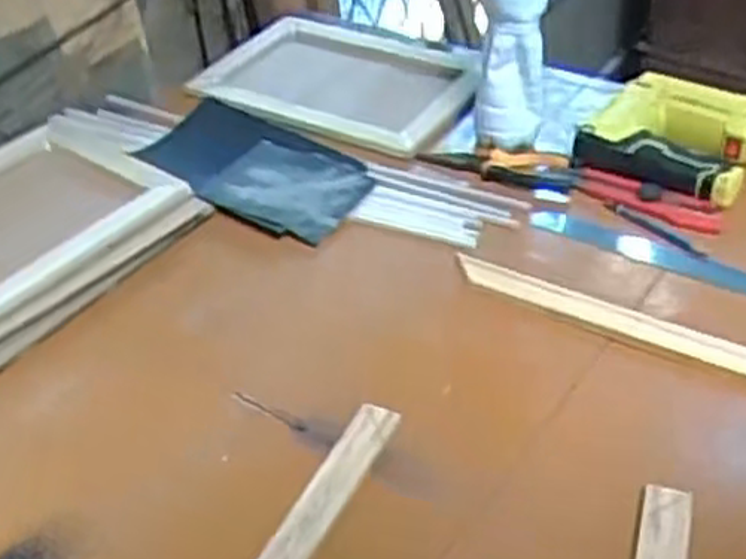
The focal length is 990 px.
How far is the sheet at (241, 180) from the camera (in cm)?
97.5
